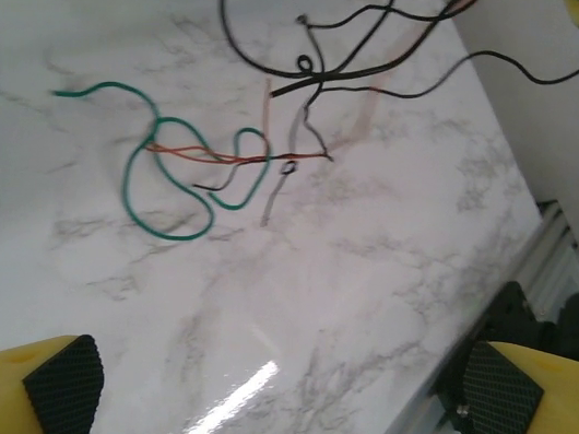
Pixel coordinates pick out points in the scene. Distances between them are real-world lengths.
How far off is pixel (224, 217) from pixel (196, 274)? 48 mm
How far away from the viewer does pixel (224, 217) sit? 307 mm
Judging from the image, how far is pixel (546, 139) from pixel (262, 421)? 576 mm
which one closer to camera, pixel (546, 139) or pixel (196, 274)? pixel (196, 274)
